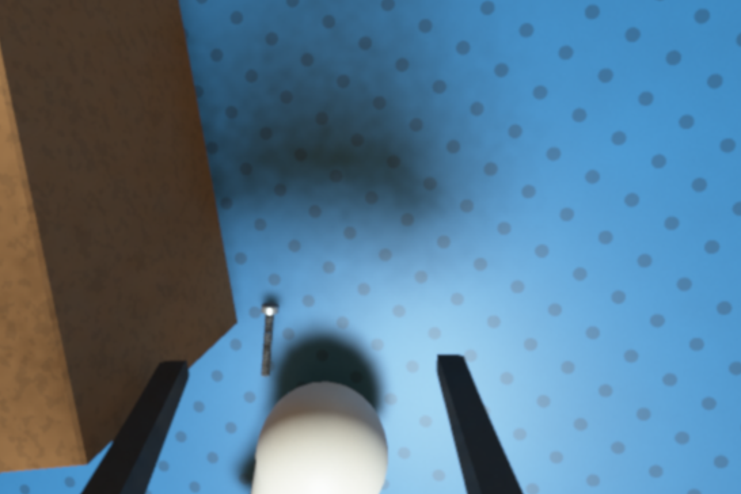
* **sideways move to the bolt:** 2.2 cm to the left
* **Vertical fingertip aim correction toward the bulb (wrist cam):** down
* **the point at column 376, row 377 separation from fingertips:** 7.5 cm
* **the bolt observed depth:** 19.1 cm
